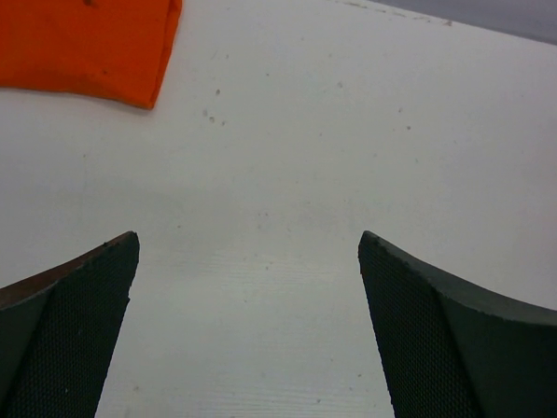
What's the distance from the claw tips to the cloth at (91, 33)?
36.8 cm.
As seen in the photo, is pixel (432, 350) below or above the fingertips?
Below.
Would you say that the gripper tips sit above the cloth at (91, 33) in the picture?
No.
